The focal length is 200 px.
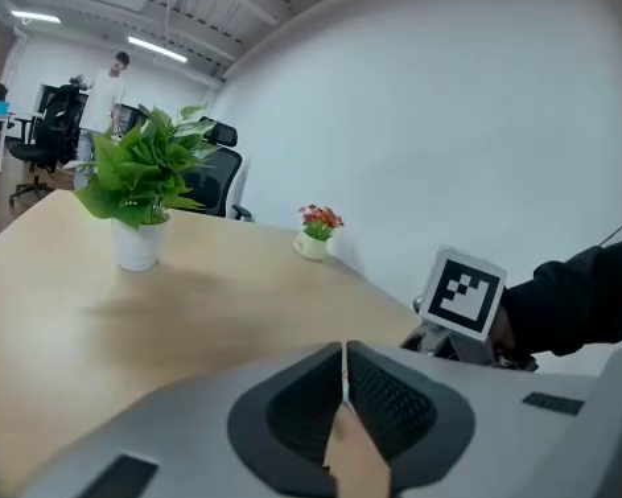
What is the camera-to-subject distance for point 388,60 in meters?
1.457

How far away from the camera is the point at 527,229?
712 mm

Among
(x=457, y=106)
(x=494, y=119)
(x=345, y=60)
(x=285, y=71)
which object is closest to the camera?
(x=494, y=119)

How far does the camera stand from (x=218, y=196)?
7.722ft

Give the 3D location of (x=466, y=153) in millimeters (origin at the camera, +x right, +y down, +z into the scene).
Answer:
(1007, -637, 987)

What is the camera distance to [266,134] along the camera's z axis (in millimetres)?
2858

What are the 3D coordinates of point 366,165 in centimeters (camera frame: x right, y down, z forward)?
(45.8, -71.3, 156.5)

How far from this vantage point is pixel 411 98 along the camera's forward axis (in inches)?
51.16

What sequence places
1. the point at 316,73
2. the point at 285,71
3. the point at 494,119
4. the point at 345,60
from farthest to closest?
the point at 285,71 → the point at 316,73 → the point at 345,60 → the point at 494,119

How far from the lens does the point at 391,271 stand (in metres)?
1.304

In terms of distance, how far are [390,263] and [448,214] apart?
514mm

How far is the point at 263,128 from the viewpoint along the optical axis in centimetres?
294.9

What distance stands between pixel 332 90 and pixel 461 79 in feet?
4.827

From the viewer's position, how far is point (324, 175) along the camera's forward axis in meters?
1.893

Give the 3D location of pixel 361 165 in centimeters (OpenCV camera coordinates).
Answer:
(42.0, -72.5, 160.1)

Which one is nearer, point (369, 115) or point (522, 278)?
point (522, 278)

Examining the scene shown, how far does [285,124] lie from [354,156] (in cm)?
145.4

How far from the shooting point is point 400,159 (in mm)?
1344

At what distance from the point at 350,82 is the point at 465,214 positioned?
6.315 ft

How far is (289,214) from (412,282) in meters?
1.432

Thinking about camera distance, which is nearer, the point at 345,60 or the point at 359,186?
the point at 359,186

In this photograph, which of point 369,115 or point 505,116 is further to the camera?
point 369,115

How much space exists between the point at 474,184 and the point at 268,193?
2202 millimetres
